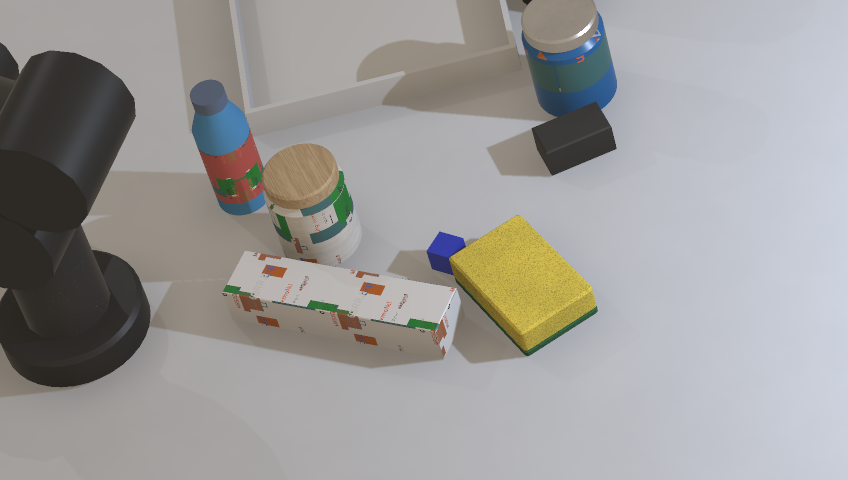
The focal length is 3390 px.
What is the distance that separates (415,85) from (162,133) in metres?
0.235

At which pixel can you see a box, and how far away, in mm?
[344,304], 2804 mm

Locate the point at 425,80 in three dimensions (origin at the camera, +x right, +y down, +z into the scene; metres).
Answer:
(0.001, -0.141, 2.986)

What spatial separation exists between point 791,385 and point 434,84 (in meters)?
0.479

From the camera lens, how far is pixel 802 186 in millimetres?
2835

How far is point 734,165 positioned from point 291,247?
15.00 inches

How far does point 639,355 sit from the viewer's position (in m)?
2.752

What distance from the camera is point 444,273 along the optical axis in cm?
285.4

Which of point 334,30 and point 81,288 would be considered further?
point 334,30

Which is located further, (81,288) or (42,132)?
(81,288)

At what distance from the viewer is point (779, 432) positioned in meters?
2.671

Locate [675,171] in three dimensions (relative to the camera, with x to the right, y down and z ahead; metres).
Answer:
(0.213, -0.058, 2.876)

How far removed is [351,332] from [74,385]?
0.241 meters

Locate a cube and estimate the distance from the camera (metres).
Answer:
[444, 251], 2.839 metres

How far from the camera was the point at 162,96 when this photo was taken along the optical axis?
120.70 inches

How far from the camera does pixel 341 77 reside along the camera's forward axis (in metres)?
3.030

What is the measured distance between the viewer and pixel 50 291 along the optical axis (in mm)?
2803

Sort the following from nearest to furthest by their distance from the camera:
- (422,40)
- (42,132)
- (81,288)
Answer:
(42,132) < (81,288) < (422,40)

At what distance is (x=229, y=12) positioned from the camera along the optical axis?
10.238 feet
